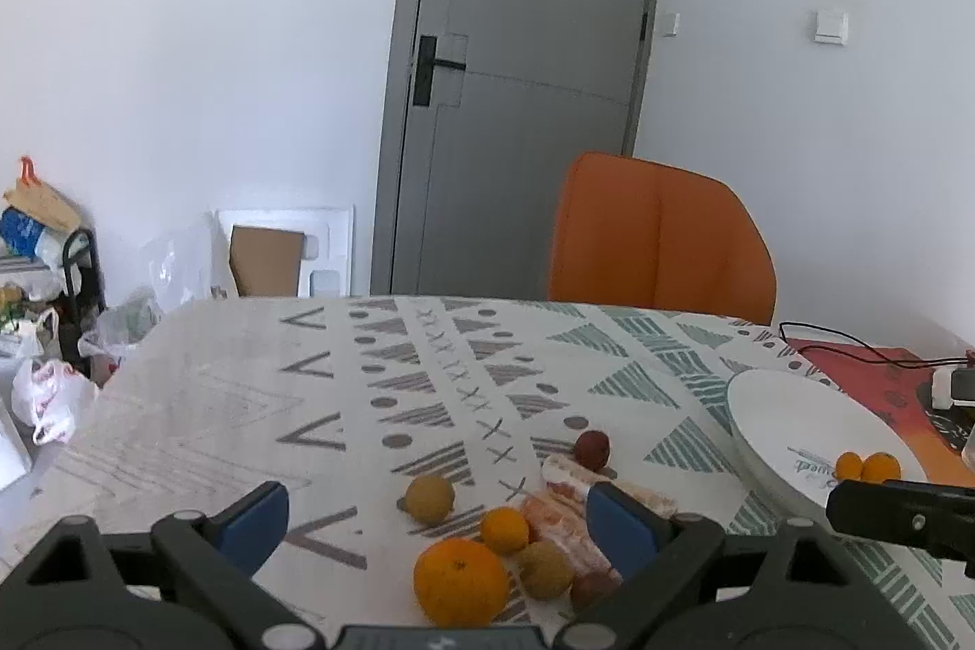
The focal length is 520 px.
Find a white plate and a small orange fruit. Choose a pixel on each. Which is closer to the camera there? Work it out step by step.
White plate: at (791, 424), depth ~ 36.6 cm
Small orange fruit: at (505, 530), depth ~ 24.4 cm
Comparison: 24.4 < 36.6
Answer: small orange fruit
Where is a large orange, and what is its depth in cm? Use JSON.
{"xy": [463, 586], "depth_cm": 20.0}
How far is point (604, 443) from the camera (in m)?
0.312
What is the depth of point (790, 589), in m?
0.061
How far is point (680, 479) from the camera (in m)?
0.312
